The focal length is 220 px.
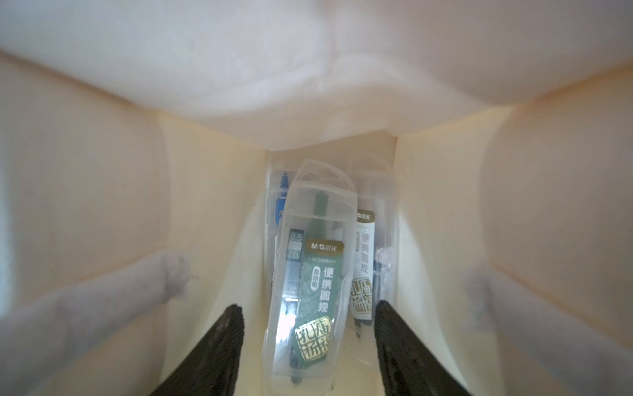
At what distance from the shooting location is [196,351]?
0.225 ft

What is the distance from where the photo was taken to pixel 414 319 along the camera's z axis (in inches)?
5.73

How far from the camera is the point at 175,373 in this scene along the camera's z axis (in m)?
0.061

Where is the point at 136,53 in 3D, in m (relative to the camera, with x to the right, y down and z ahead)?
(-0.037, -0.027, 0.047)

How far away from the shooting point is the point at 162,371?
0.303 feet

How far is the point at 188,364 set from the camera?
2.52 inches

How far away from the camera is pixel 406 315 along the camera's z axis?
15.3 centimetres

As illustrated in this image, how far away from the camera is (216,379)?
0.074 metres

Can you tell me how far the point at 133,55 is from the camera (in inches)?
1.88

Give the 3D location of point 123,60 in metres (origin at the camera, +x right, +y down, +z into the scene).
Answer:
(-0.041, -0.026, 0.048)

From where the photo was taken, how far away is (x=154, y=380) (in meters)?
0.090

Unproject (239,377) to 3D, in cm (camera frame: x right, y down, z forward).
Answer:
(-4.3, 10.9, 13.8)
